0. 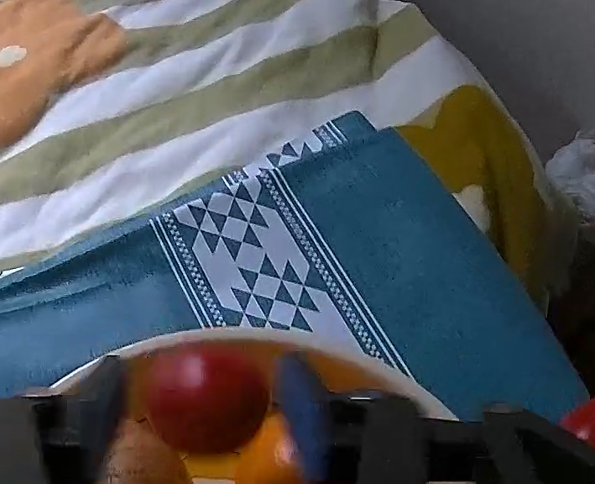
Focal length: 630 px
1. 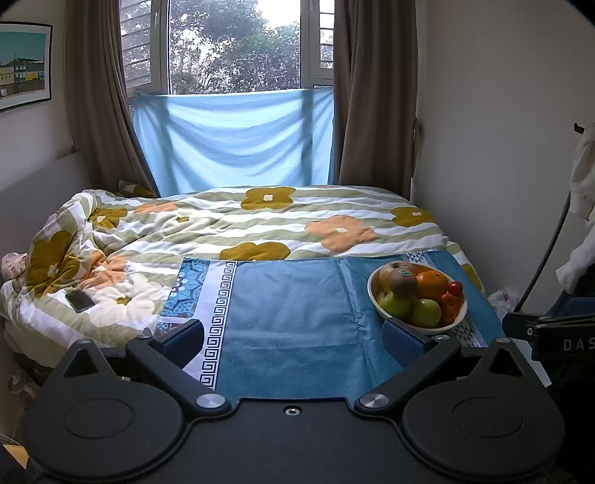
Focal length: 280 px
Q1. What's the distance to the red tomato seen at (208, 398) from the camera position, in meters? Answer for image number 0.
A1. About 0.135 m.

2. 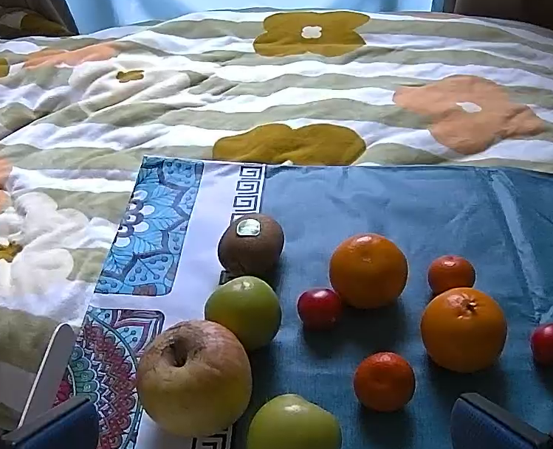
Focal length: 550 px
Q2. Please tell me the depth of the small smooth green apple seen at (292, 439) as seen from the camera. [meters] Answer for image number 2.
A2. It's 0.290 m away.

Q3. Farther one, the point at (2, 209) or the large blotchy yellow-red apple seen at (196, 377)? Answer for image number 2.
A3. Probably the point at (2, 209).

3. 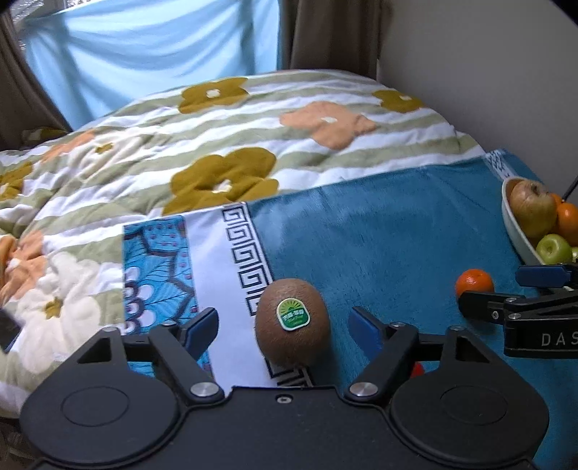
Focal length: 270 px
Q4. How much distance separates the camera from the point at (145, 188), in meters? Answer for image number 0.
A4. I'd say 0.572 m.

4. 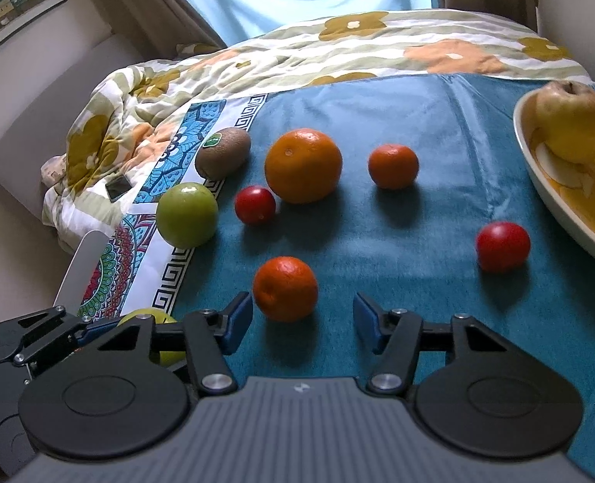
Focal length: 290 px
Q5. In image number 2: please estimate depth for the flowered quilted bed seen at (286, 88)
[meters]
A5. I'd estimate 1.113 m.

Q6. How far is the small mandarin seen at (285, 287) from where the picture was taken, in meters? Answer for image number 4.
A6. Estimated at 0.158 m.

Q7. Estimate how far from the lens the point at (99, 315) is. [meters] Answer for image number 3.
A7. About 0.383 m.

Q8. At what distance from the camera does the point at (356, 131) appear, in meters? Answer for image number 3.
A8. Approximately 0.727 m.

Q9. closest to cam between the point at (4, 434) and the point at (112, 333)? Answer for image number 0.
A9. Closer: the point at (4, 434)

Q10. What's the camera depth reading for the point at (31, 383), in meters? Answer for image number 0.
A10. I'd say 0.253 m.

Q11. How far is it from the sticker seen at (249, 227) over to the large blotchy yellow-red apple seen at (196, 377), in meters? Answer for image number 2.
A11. Close to 0.161 m.

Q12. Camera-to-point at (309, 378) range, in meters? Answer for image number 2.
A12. 0.372 m from the camera.

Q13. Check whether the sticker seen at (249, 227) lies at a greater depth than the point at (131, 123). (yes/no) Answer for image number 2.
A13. no

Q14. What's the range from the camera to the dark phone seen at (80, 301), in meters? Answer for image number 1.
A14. About 0.756 m.

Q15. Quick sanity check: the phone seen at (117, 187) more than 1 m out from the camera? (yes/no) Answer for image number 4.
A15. no

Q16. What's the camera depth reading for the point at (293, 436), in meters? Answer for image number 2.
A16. 0.291 m or so.

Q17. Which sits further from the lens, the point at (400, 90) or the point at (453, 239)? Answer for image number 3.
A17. My answer is the point at (400, 90).

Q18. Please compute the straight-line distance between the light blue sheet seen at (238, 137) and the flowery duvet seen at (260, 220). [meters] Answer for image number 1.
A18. Just about 0.758 m.

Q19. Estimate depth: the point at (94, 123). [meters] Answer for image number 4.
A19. Estimated at 0.763 m.

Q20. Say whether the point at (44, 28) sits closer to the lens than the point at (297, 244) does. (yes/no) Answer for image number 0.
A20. no

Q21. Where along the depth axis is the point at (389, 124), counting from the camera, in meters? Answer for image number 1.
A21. It's roughly 1.499 m from the lens.

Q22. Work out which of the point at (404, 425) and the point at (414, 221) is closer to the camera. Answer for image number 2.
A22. The nearer one is the point at (404, 425).

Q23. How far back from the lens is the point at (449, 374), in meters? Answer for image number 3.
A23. I'd estimate 0.061 m.

